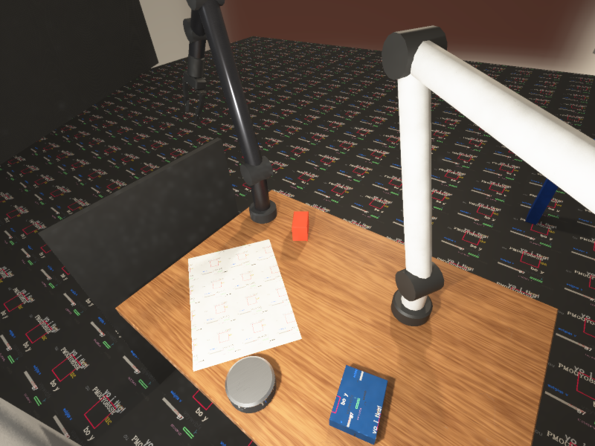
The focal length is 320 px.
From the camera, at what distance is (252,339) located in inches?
25.11

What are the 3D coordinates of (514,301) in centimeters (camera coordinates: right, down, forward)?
(45.0, 16.3, 66.9)

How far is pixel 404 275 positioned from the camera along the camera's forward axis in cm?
58.4

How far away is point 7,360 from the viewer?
54.06 inches

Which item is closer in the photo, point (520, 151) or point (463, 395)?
point (520, 151)

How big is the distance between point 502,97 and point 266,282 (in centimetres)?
56.6

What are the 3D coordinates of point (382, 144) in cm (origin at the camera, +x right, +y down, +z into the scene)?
(68.9, -63.5, 260.6)

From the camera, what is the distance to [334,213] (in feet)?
6.515

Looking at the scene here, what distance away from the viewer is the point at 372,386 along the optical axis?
532mm

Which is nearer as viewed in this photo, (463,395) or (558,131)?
(558,131)

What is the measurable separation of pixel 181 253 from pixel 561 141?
1.042 m

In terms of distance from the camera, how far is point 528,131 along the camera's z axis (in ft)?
0.997

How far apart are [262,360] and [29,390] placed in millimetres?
1292

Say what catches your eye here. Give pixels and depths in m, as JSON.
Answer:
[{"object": "box", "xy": [358, 404], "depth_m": 0.513}, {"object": "can", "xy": [251, 384], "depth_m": 0.538}, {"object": "block", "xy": [300, 226], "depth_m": 0.809}]

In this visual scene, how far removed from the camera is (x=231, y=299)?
71.2 cm

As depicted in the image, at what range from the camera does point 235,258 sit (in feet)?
2.643

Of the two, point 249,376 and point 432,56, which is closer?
point 432,56

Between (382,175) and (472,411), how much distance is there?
1.895 meters
